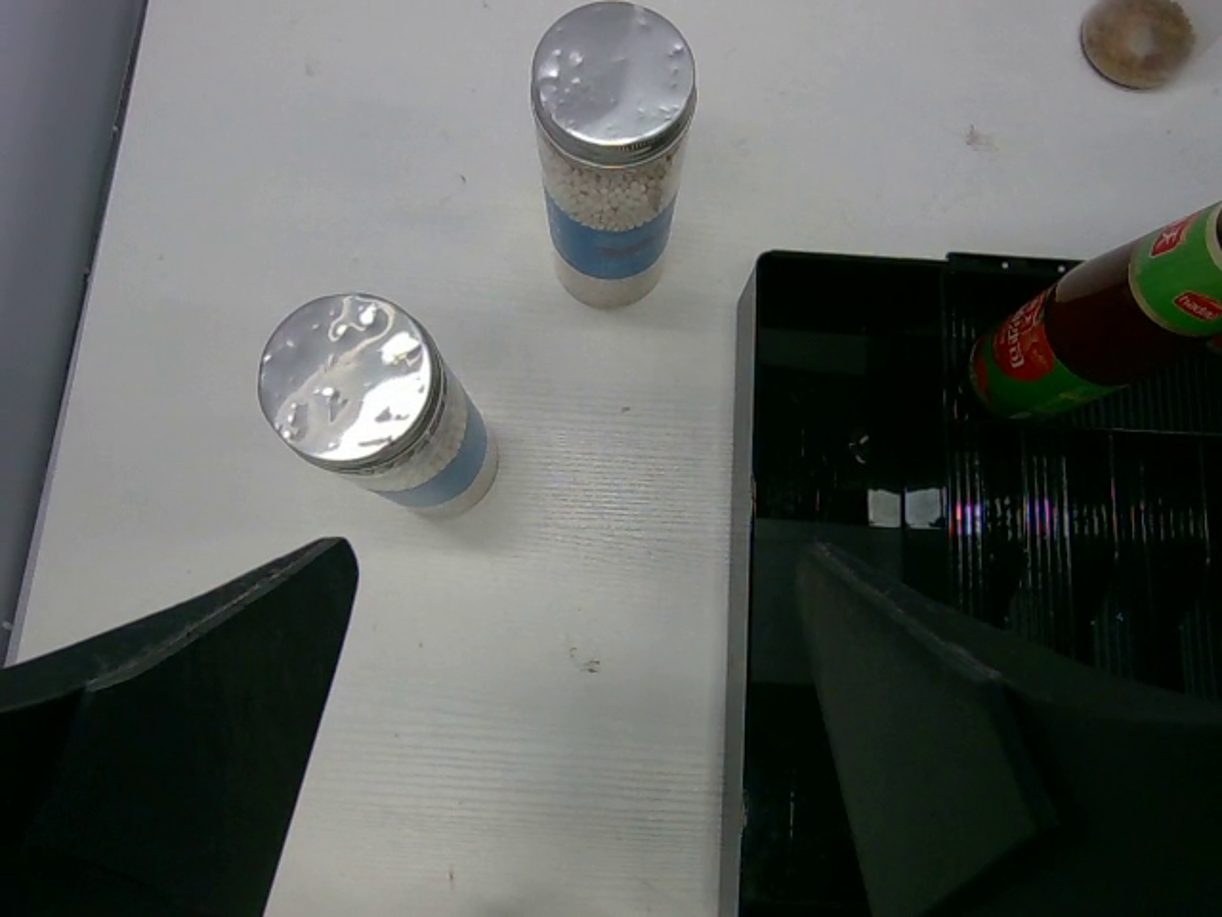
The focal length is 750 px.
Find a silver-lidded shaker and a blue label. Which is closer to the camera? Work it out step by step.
Silver-lidded shaker: pixel (363, 396), depth ≈ 23.5 cm
Blue label: pixel (600, 253), depth ≈ 33.2 cm
Depths: 23.5 < 33.2
Closer to the camera: silver-lidded shaker
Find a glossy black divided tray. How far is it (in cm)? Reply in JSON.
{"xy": [1066, 530], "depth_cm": 36.8}
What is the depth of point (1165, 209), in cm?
40.6
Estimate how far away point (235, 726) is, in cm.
10.2
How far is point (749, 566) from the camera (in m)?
0.324
